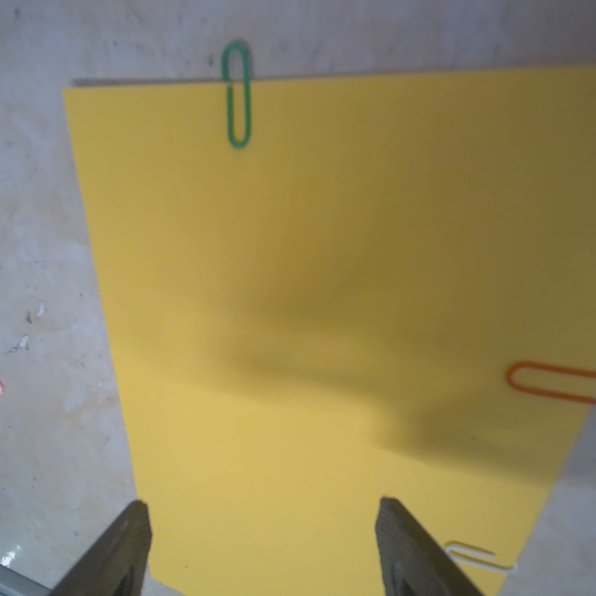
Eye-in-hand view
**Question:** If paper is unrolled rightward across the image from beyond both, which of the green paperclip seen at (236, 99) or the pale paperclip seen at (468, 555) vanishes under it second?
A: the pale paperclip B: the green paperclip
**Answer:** A

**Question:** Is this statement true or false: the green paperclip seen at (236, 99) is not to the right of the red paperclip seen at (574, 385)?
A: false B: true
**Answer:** B

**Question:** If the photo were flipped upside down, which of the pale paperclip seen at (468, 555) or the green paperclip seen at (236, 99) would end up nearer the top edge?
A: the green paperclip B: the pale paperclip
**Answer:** B

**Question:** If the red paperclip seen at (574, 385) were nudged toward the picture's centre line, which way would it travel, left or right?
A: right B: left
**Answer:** B

